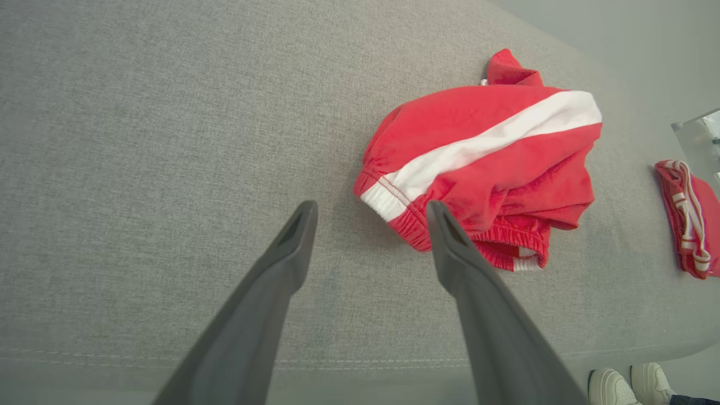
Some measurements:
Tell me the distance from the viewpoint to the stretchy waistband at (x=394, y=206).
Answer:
Roughly 14.5 cm.
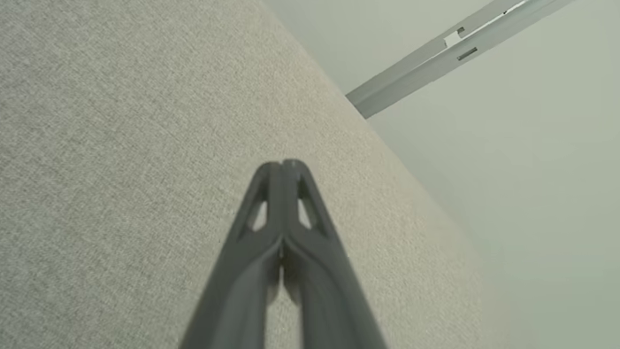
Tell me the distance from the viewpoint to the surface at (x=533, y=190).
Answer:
Roughly 95.9 cm.
